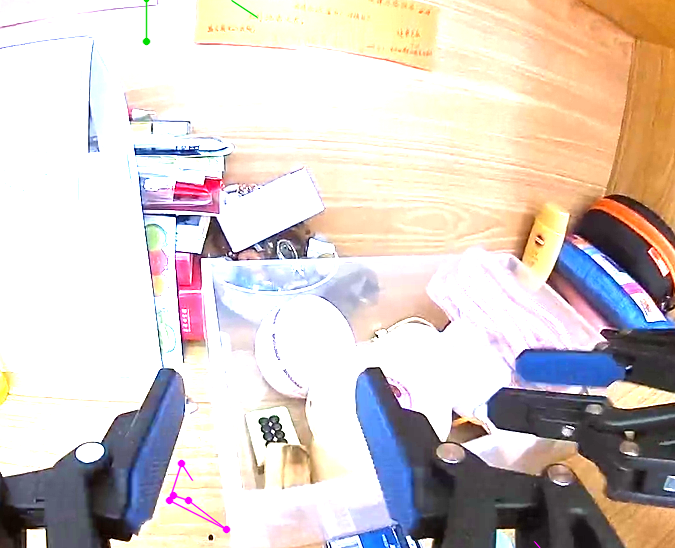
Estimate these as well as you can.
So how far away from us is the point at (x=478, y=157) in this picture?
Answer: 15 inches.
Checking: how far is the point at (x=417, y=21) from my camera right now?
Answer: 11 inches.
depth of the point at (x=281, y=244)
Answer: 11 inches.
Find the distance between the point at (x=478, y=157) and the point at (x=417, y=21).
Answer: 6 inches.
